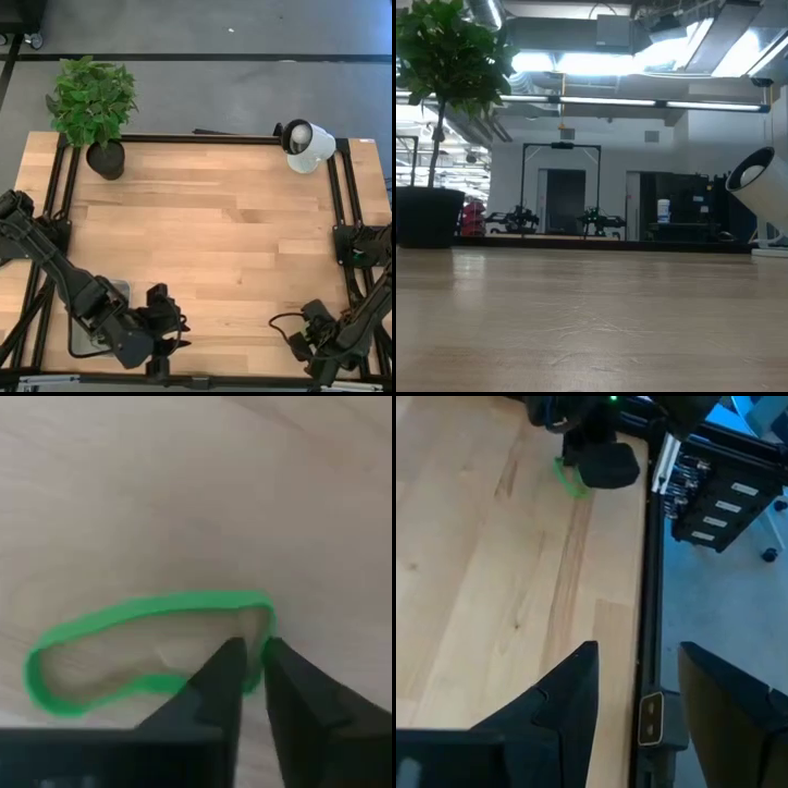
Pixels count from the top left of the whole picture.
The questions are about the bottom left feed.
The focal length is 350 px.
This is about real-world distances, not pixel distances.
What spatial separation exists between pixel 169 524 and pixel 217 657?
33 mm

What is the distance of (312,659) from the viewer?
9.6cm

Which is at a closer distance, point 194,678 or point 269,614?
point 194,678

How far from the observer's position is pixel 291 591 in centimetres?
9.1

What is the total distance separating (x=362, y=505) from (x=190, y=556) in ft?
0.148

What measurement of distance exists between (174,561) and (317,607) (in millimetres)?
39

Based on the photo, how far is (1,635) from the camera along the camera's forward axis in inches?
3.47

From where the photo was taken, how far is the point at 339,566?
0.090 m

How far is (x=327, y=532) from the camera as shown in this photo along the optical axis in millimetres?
88

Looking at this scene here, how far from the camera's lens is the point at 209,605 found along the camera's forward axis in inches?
3.55

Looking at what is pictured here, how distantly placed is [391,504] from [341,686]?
49 millimetres

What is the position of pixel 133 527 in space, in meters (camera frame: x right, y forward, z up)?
(-0.014, 0.084, 0.015)

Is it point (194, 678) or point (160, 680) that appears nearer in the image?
point (194, 678)

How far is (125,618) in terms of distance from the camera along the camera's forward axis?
9.0 centimetres

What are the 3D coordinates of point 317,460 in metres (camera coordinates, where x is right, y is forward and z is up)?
(0.029, 0.083, 0.031)

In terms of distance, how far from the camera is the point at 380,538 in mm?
89

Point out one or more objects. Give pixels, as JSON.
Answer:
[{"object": "green rubber band", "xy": [145, 641]}]
